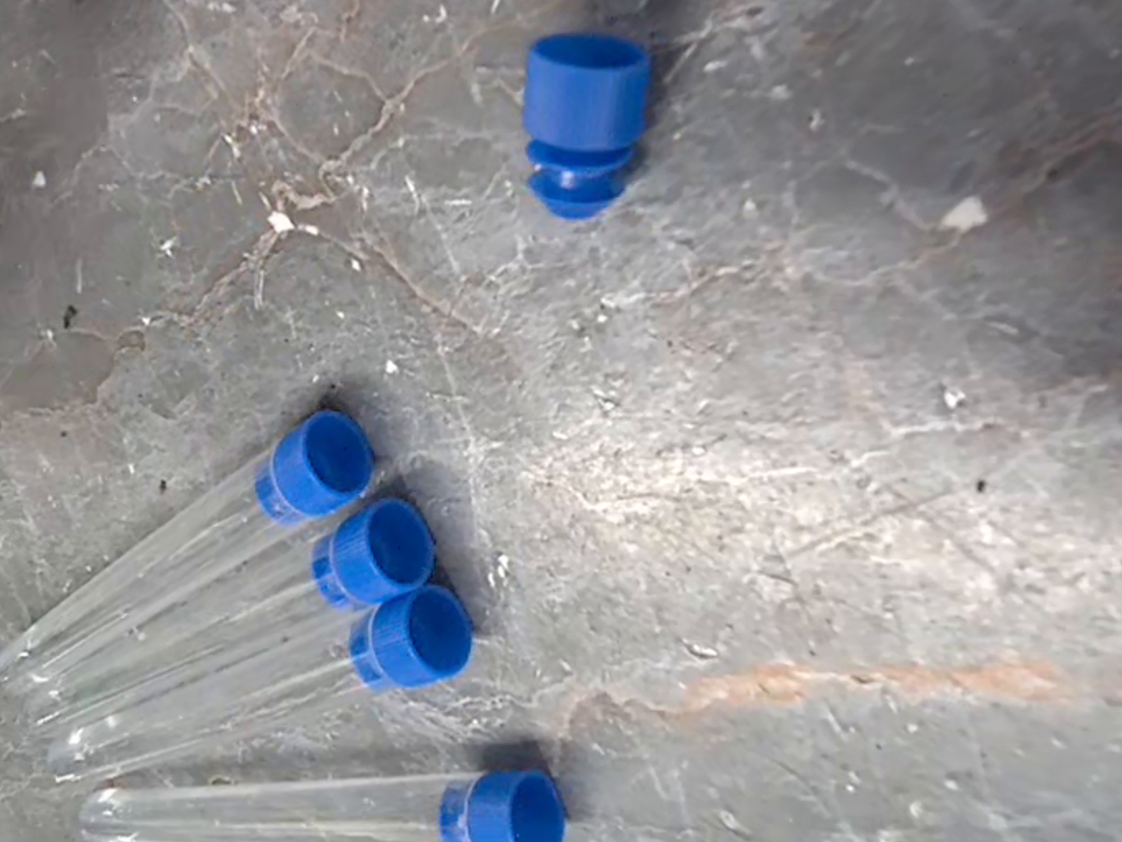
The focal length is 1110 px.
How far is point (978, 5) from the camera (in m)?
0.12
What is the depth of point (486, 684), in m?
0.20
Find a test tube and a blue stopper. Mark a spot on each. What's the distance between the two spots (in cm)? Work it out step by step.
Test tube: pixel (395, 821), depth ≈ 23.2 cm
Blue stopper: pixel (504, 814), depth ≈ 19.0 cm
Difference across the image ≈ 2.4 cm
Depth difference = 23.2 - 19.0 = 4.2 cm
Straight-line distance = sqrt(difference across the image^2 + depth difference^2) = sqrt(2.4^2 + 4.2^2) = 4.8 cm
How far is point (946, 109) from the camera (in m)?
0.13
